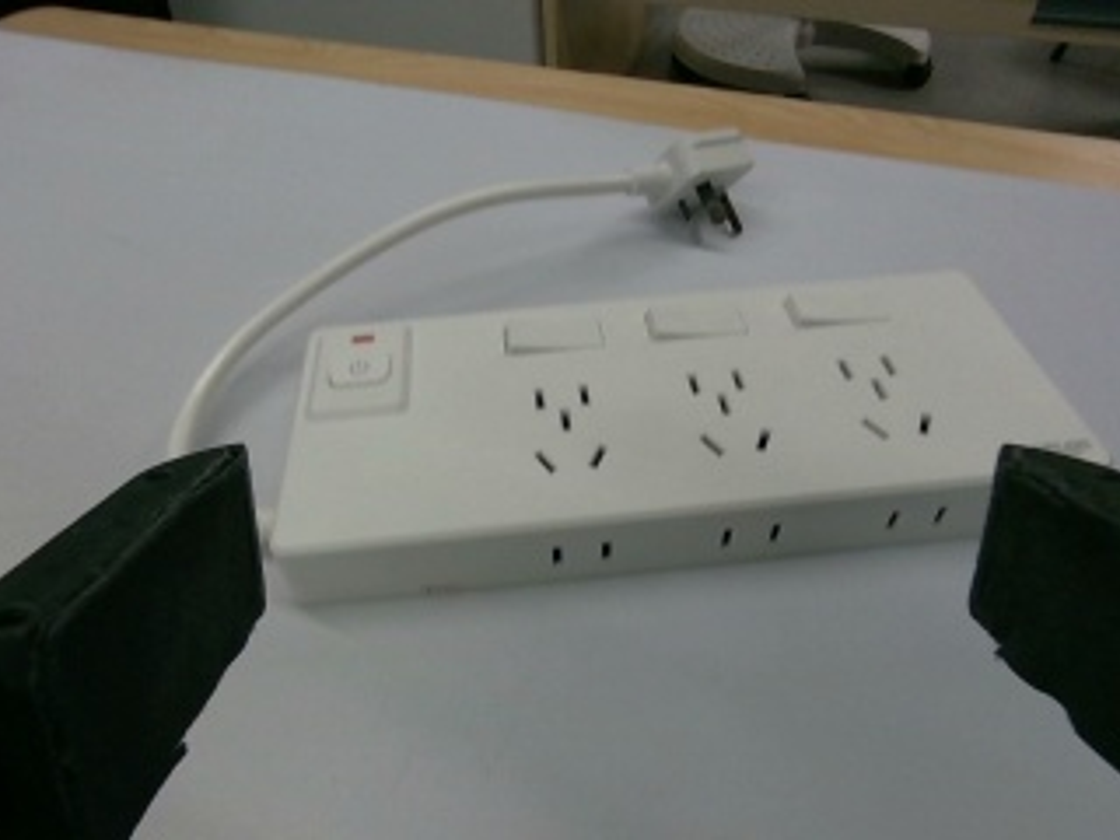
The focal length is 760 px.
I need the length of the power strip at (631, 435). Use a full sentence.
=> The longest side of the power strip at (631, 435) is approximately 21.0cm.
